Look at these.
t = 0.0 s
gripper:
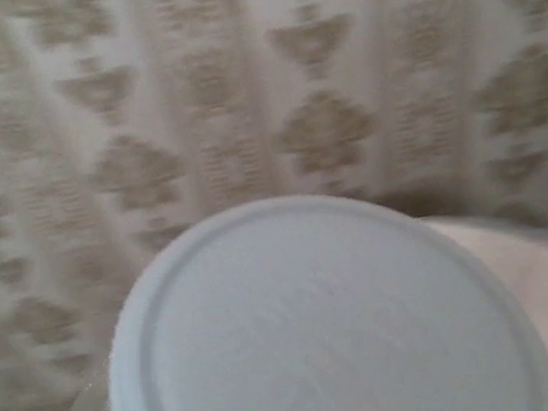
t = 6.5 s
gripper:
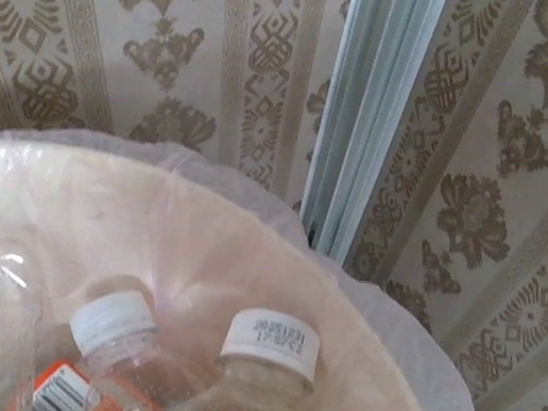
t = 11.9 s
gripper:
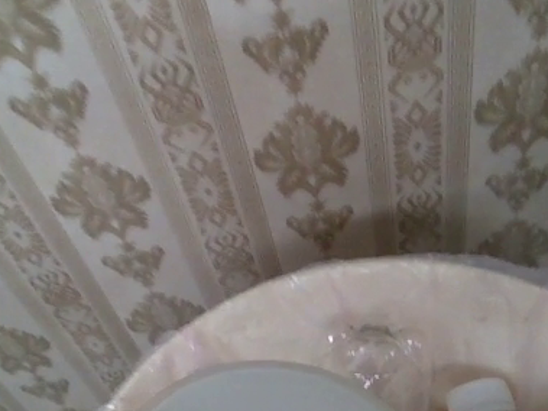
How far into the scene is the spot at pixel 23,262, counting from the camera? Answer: About 0.411 m
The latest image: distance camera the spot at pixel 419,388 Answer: About 0.325 m
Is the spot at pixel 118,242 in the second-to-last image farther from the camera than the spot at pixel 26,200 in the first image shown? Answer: No
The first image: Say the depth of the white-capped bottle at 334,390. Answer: About 0.058 m
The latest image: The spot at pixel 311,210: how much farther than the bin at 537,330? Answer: About 0.139 m
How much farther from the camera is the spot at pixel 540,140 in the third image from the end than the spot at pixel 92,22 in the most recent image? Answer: 0.125 m
